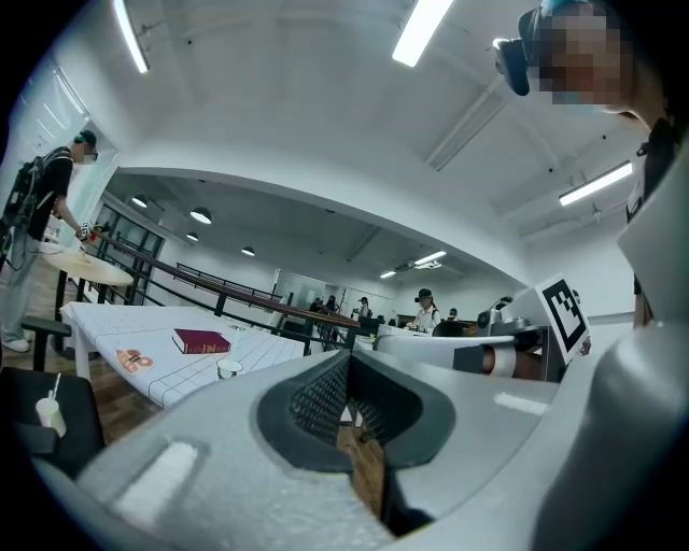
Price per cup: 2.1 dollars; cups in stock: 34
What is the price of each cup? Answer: Each cup costs 2.1 dollars.
Which lies at a shorter distance from the camera: the spot at (335,265) or the spot at (390,183)? Answer: The spot at (390,183)
Who is nearer to the camera, the book at (200,342) or the spot at (211,203)? Answer: The book at (200,342)
Which one's nearer, the spot at (309,296) or the spot at (225,189)? Answer: The spot at (225,189)
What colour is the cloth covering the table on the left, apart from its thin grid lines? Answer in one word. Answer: White
Does the camera see the spot at (477,189) at a greater distance than the spot at (394,224)? True or false? Answer: True
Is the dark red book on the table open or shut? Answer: Shut
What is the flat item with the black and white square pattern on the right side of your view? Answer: A printed fiducial marker
